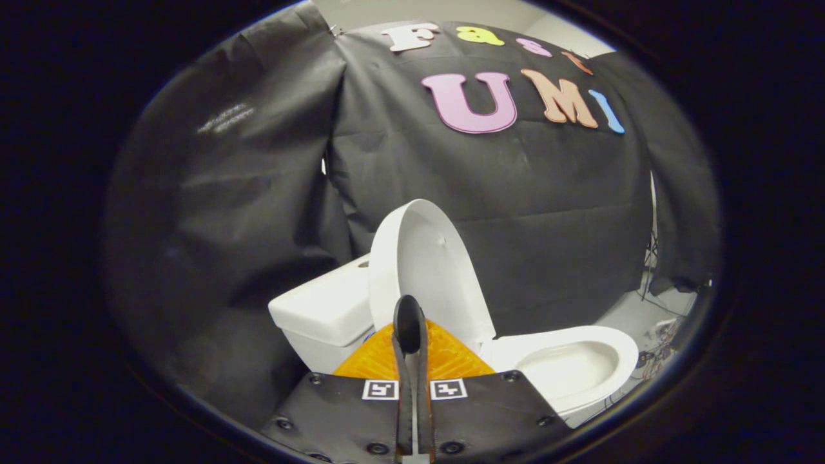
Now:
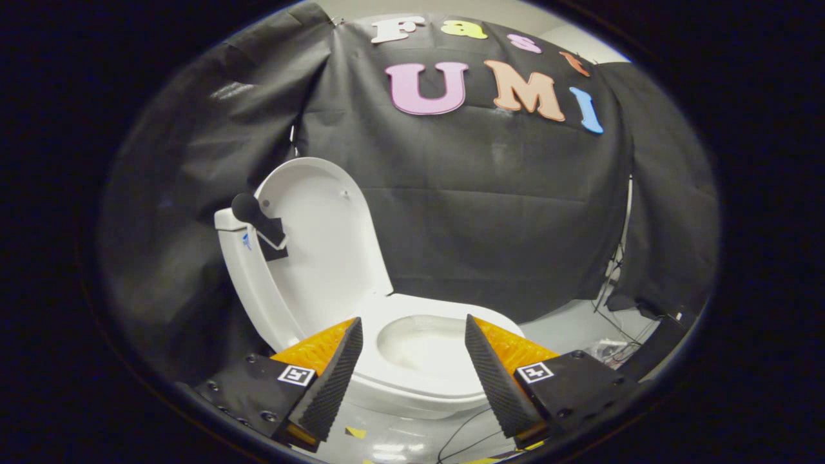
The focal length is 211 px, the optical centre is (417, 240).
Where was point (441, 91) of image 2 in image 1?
[491, 105]
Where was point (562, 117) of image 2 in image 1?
[595, 123]
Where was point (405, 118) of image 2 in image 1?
[460, 139]
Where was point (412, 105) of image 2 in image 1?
[465, 122]
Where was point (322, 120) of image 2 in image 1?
[360, 145]
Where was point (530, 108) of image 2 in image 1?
[572, 118]
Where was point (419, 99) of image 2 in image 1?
[472, 115]
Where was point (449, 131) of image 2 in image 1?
[509, 150]
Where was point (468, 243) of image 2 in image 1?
[545, 267]
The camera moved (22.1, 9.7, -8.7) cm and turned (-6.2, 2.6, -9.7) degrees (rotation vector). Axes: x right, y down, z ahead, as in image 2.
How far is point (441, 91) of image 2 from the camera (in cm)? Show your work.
Match in image 1: (491, 105)
Lens distortion: too large to triangulate
Depth ~ 59.2 cm
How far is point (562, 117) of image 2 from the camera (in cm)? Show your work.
Match in image 1: (595, 123)
Lens distortion: too large to triangulate
Depth ~ 57.9 cm
